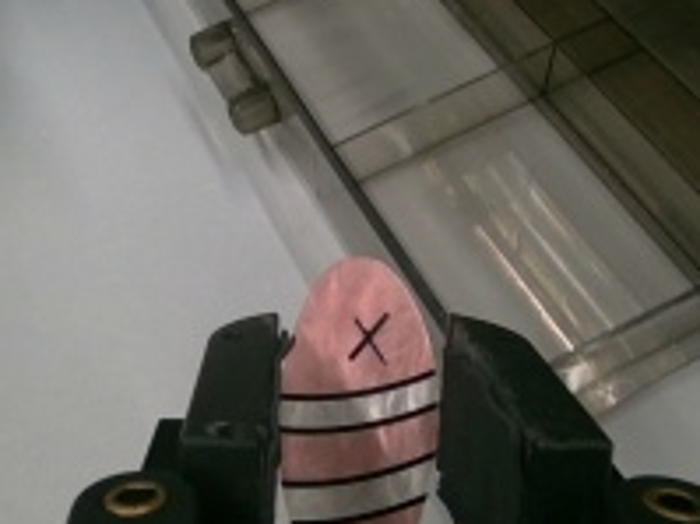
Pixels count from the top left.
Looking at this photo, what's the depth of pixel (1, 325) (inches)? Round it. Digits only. 7
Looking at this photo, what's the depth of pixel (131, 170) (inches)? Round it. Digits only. 8
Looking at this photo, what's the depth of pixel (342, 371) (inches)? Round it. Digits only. 4
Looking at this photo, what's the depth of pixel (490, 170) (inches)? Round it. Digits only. 8
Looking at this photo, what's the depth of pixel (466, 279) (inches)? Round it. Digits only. 7
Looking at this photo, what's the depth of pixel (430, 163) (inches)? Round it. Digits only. 8
